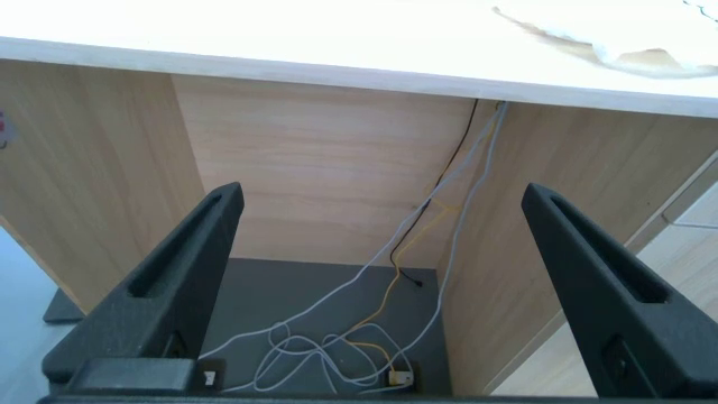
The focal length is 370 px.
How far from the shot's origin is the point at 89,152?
580 millimetres

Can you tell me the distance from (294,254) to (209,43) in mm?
1008

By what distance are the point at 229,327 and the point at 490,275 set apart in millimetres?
749

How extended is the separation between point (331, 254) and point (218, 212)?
1.13 meters

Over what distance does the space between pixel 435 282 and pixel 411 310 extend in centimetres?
13.4

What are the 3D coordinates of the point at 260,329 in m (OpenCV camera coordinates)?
(-0.287, 0.356, 1.105)

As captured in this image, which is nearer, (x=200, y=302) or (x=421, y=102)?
(x=200, y=302)

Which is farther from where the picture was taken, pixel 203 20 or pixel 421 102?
pixel 421 102

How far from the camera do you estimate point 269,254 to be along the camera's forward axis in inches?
49.07

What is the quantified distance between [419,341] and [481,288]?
1.053ft

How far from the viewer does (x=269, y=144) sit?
934mm

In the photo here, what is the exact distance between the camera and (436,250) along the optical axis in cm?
119.8

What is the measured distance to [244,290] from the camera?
3.872 feet

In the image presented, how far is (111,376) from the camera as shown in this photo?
6.4cm

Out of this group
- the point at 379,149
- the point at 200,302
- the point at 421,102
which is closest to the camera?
the point at 200,302

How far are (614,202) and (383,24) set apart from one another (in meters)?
0.39

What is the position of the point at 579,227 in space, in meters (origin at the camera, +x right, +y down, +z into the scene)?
(0.066, 0.006, 0.112)

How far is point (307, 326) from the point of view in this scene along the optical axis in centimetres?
112.2

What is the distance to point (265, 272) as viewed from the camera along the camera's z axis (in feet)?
4.02

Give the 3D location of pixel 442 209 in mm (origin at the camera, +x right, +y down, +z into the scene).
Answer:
(238, 3, 1062)

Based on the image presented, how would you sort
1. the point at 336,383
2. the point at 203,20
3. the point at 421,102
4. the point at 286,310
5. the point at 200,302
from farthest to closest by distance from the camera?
1. the point at 286,310
2. the point at 336,383
3. the point at 421,102
4. the point at 203,20
5. the point at 200,302

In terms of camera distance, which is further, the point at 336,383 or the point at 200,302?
the point at 336,383

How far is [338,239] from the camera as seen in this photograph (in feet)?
3.88
